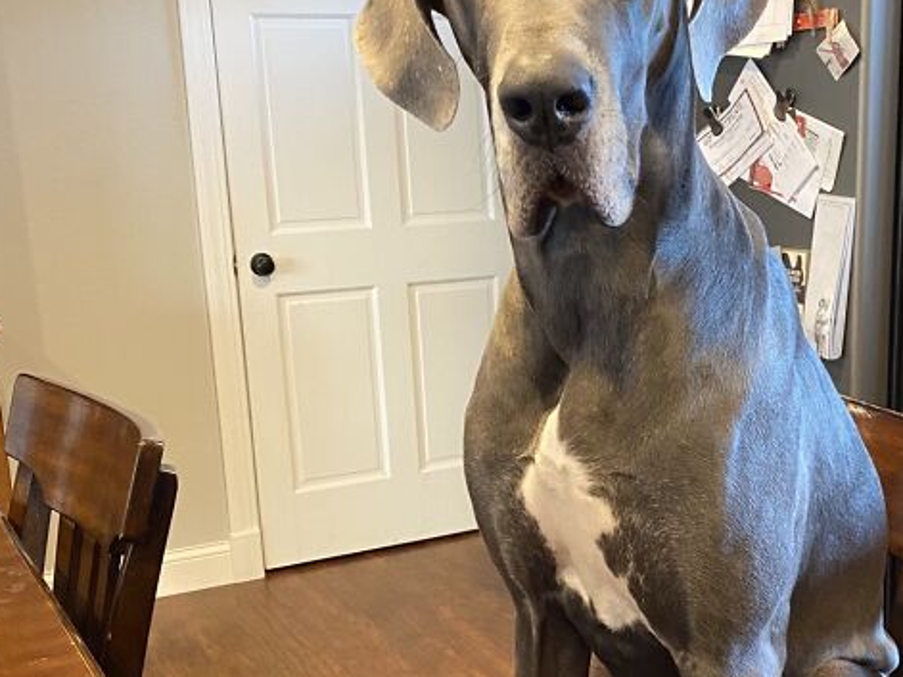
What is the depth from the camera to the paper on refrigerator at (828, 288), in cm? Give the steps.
Edges: (837, 195), (821, 359)
True size across the view ≈ 25.9 cm
Size in the image = √((837 − 821)² + (359 − 195)²) = 165 px
Focal length ≈ 1310 px
Depth = focal length × true size ÷ size in the image = 1310 × 25.9 ÷ 165 = 205.6 cm
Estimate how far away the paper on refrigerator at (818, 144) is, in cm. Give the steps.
Edges: (798, 109), (830, 192)
True size across the view ≈ 13.8 cm
Size in the image = √((830 − 798)² + (192 − 109)²) = 89 px
Depth = focal length × true size ÷ size in the image = 1310 × 13.8 ÷ 89 = 203.1 cm
